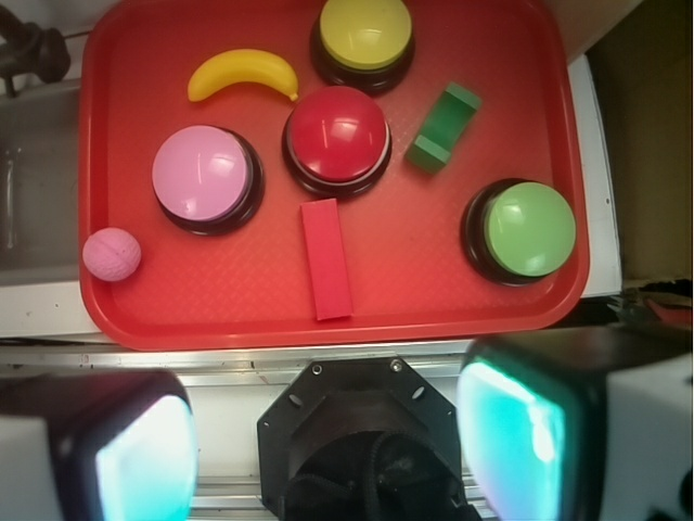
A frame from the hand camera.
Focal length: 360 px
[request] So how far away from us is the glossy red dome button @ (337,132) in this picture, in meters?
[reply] Depth: 0.251m.
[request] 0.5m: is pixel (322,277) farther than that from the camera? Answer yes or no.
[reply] no
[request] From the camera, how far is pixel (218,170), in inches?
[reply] Depth: 9.9in.
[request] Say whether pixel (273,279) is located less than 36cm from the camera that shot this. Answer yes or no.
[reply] yes
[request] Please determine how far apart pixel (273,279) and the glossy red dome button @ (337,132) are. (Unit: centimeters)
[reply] approx 12.0cm
